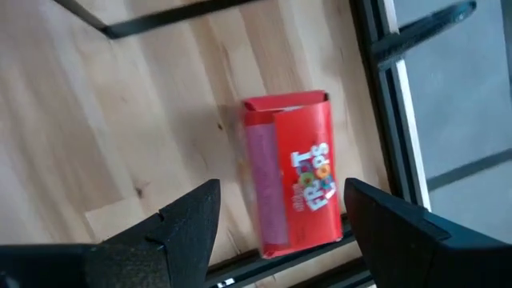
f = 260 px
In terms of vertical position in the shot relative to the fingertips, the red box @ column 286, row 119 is further up.
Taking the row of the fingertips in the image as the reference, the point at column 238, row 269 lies below it.
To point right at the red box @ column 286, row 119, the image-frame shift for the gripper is up.
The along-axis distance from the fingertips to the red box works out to 1.2 centimetres.
